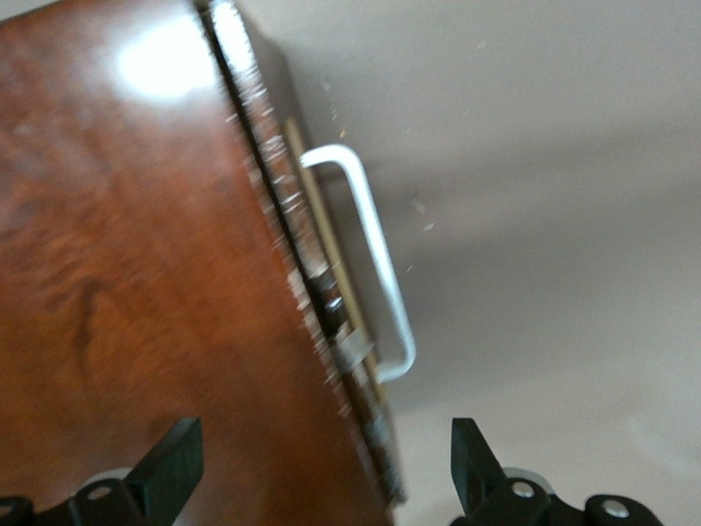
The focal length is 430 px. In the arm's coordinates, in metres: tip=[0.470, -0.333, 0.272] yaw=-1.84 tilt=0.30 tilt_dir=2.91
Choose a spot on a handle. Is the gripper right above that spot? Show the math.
Handle: pixel (340, 153)
Going straight down, the gripper lands at: (333, 319)
Error right in the picture ≈ 0.005 m
Error up in the picture ≈ 0.080 m
Picture right, in the arm's axes = (cos(yaw), sin(yaw)) = (cos(-1.84), sin(-1.84)) = (-0.266, -0.964)
Picture up, in the arm's axes = (-sin(yaw), cos(yaw)) = (0.964, -0.266)
Move = error right · picture right + error up · picture up = 0.005 · (-0.266, -0.964) + 0.080 · (0.964, -0.266) = (0.076, -0.026) m
Target = tip + move = (0.470, -0.333) + (0.076, -0.026) = (0.546, -0.359) m
Length of the move = √(0.076² + (-0.026)²) = 0.080 m
Lined up (within 0.02 m)? 0.080 ≥ 0.02, so no
